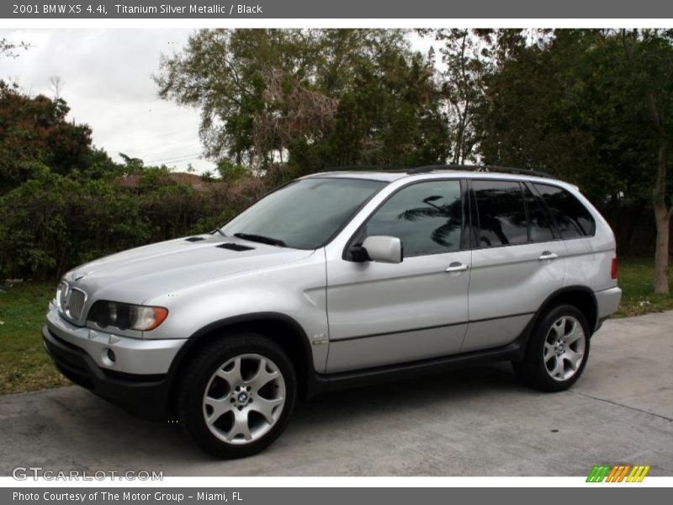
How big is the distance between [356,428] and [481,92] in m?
8.57

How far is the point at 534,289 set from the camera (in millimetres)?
6074

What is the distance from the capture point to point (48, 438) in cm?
503

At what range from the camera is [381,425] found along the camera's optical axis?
545 centimetres

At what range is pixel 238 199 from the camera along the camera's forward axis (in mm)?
13383

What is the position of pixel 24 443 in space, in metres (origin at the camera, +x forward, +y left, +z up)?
(4.91, 2.00, -1.23)

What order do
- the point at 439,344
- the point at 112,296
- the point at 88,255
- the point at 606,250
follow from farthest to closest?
the point at 88,255 > the point at 606,250 > the point at 439,344 > the point at 112,296

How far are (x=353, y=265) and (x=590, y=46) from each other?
12712 mm

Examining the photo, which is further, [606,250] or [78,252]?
[78,252]

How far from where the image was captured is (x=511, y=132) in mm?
11992

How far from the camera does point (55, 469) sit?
453 centimetres

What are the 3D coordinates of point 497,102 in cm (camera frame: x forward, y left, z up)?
(1224, -258, 240)

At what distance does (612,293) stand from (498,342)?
4.49 feet

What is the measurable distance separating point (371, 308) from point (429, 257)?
0.65 metres

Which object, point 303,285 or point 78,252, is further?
point 78,252

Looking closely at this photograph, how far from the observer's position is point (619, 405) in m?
6.07

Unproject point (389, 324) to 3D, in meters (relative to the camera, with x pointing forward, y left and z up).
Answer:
(5.25, -0.37, -0.49)

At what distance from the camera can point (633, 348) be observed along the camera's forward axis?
8.17 metres

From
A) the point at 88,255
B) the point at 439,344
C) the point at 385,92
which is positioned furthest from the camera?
the point at 385,92

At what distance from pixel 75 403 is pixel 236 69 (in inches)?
1581

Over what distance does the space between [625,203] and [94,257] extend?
13931 millimetres

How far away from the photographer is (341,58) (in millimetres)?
44406
